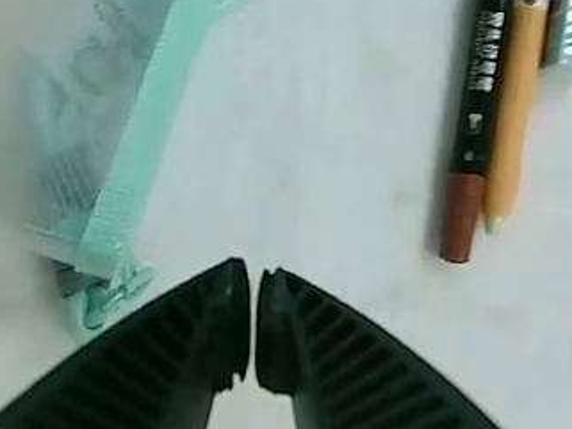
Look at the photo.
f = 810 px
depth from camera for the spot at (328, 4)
~10.9 in

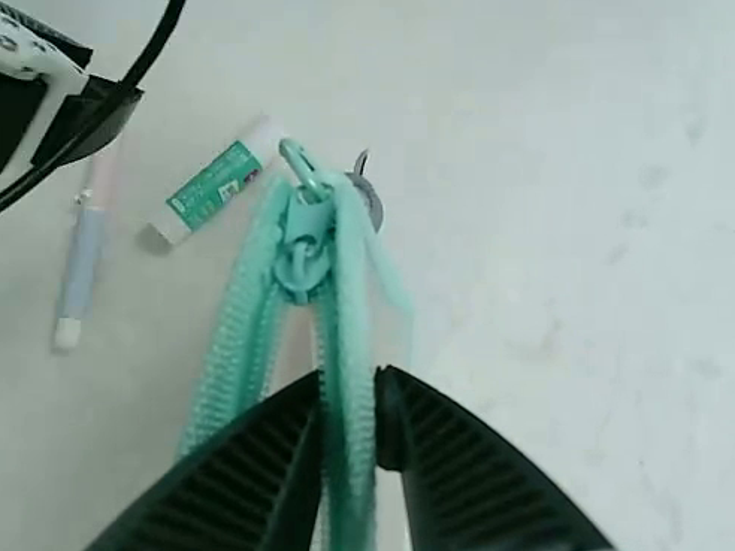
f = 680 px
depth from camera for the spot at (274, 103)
~14.4 in

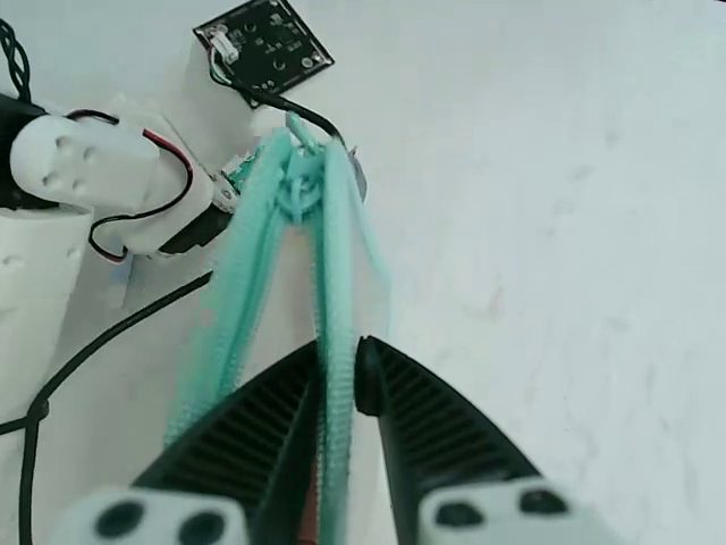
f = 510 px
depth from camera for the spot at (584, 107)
~13.3 in

